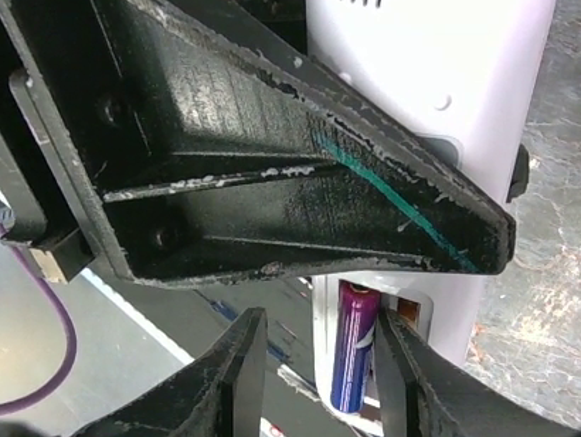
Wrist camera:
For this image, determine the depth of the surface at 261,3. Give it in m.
0.125
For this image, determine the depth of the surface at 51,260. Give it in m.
0.119
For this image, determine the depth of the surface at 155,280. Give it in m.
0.123
